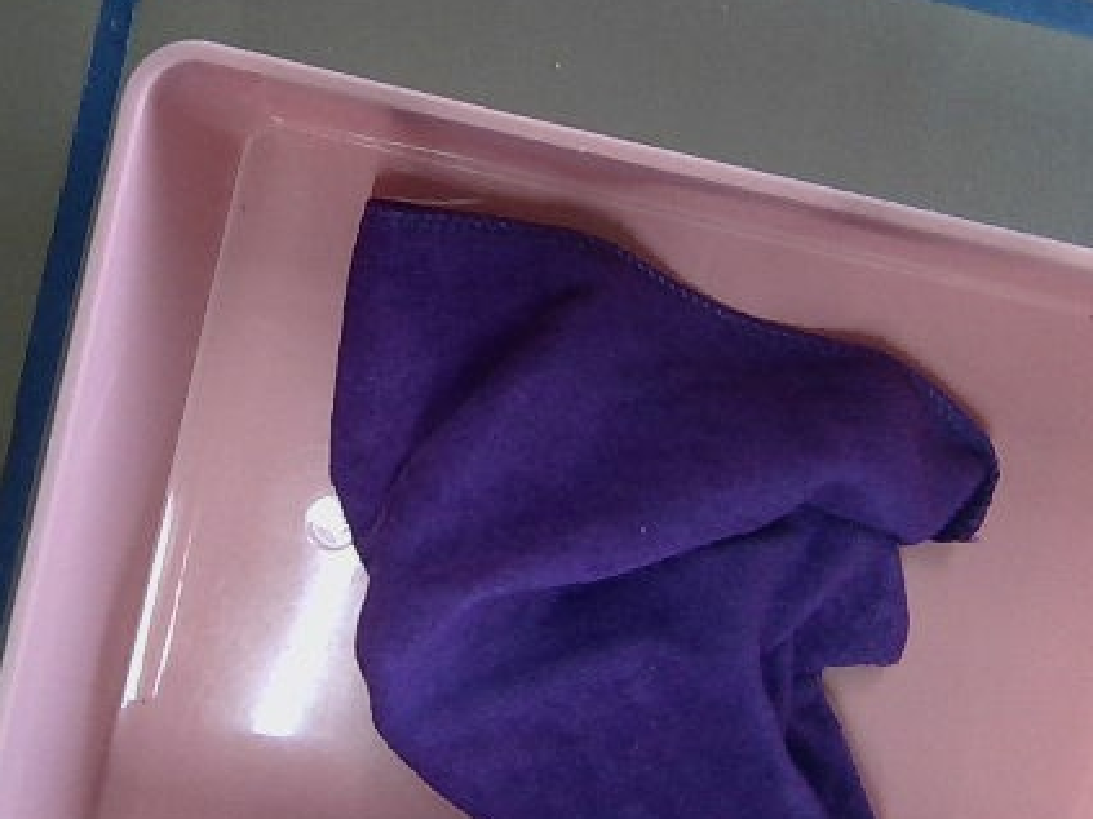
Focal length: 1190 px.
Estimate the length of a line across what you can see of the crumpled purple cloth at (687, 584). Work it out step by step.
Physical span ≈ 16.8 cm
Edges: (335, 486), (902, 645)
Span in pixels = √((902 - 335)² + (645 - 486)²) = 589 px
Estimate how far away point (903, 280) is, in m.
0.35
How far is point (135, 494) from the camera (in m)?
0.32
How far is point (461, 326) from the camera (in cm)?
34.0
